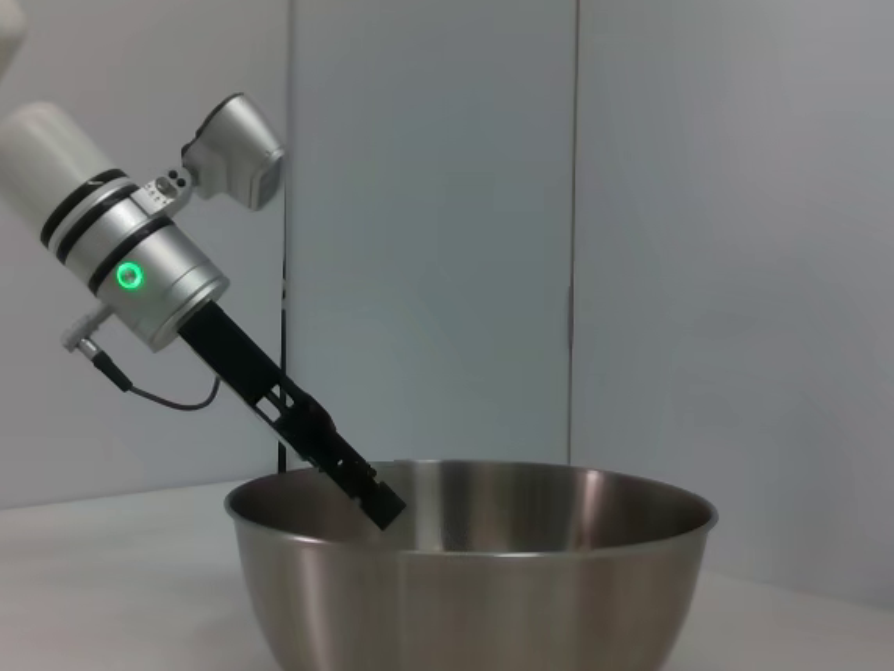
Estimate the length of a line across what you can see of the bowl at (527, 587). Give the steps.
Physical size ≈ 17.5 cm
Edge pixels: (247, 586), (693, 586)
Apparent size = 693 − 247 = 446 px
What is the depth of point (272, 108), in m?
1.01
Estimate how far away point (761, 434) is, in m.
0.64
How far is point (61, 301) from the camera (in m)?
0.87
